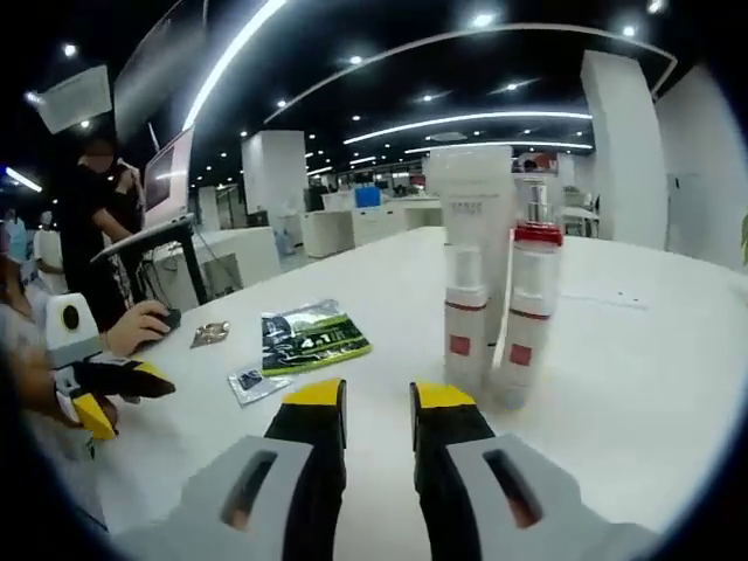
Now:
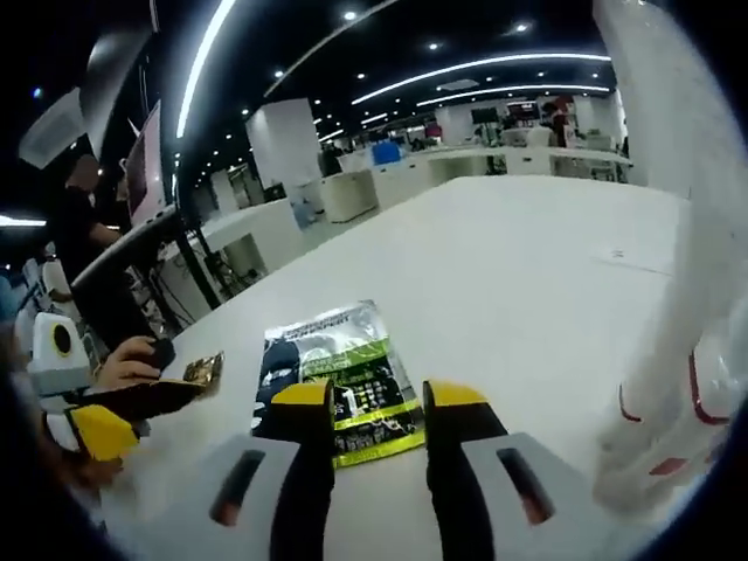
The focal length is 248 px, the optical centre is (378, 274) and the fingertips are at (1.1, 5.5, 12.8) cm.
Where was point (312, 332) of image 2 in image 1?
[300, 313]
